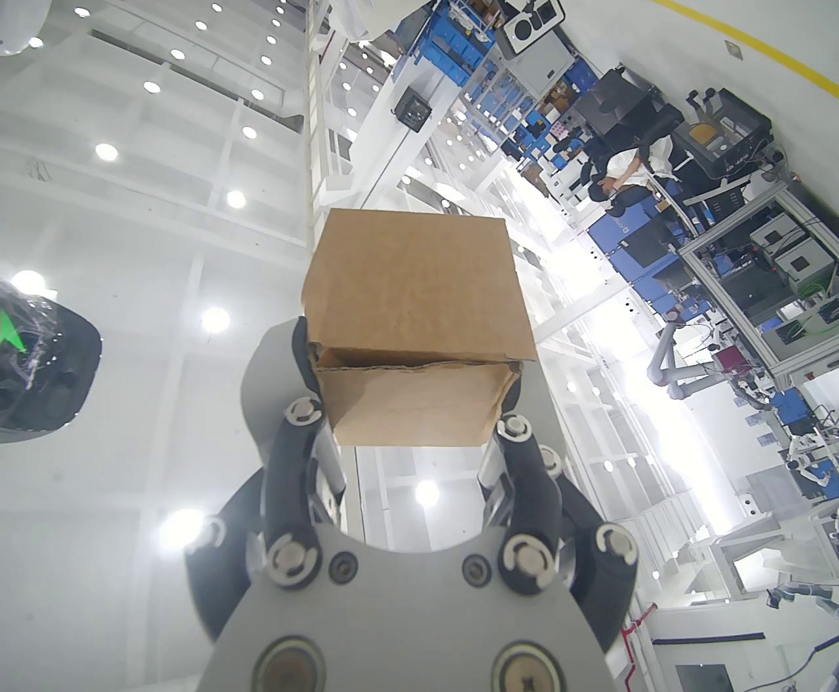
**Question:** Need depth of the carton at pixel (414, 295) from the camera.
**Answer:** 10.7 centimetres.

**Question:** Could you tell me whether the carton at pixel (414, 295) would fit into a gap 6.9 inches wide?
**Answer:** Yes

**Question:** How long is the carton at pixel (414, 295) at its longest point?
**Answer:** Best guess, 10.3 centimetres.

